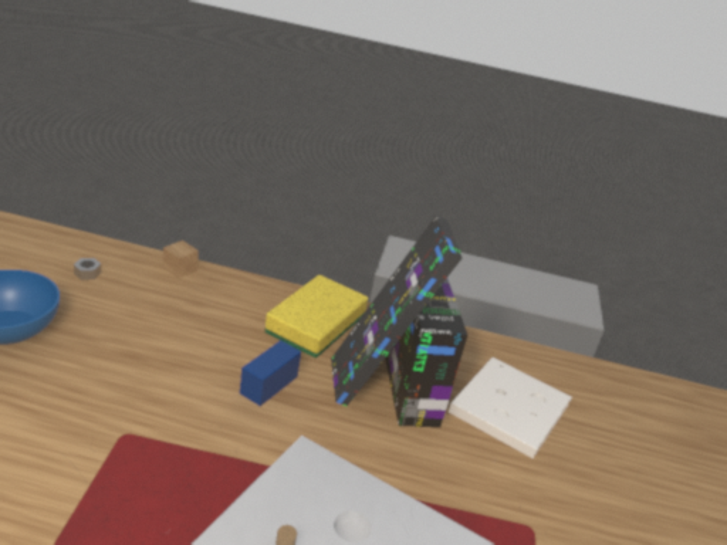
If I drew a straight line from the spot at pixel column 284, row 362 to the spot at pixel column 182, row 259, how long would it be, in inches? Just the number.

8.8

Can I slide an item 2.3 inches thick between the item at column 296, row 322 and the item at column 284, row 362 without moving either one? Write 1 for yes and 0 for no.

0

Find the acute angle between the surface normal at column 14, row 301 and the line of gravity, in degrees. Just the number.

44

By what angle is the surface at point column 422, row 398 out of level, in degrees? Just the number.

90

